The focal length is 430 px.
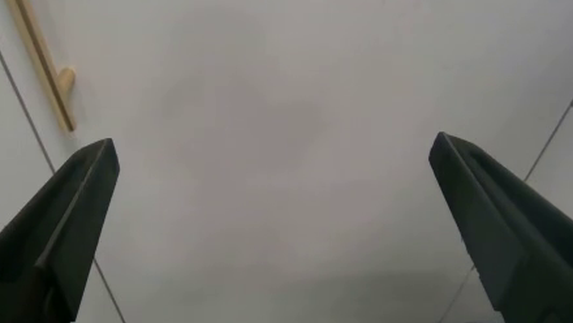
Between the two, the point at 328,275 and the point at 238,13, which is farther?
the point at 328,275

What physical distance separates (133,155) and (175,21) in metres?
0.113

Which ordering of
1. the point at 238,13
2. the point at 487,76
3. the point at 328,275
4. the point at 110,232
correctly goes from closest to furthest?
the point at 238,13 → the point at 487,76 → the point at 110,232 → the point at 328,275

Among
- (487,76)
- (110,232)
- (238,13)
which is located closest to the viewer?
(238,13)

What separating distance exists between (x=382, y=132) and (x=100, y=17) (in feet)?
0.675

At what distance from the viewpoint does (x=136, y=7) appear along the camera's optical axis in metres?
0.231

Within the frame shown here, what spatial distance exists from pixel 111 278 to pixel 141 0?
305mm

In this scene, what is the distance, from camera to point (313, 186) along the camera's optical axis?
0.355 m

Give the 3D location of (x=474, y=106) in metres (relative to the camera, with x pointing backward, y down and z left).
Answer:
(-0.314, -0.039, -0.133)

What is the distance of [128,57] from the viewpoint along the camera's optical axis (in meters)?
0.252

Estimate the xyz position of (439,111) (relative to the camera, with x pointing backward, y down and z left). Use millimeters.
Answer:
(-314, -36, -108)

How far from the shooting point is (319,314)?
52.3cm

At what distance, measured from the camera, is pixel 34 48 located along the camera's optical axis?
0.751 feet

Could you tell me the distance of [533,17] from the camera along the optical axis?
27.0 cm

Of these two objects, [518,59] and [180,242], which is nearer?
[518,59]

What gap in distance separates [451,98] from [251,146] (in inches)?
5.67

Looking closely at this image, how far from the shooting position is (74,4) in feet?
0.738

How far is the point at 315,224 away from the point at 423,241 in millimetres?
117

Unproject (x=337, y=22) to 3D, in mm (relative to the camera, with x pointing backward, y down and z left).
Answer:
(-255, -82, -30)

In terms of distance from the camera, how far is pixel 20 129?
0.279 metres

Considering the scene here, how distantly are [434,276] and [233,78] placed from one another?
34.1cm

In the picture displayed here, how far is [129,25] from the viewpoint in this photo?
0.780 ft

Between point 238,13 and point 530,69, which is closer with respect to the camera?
point 238,13
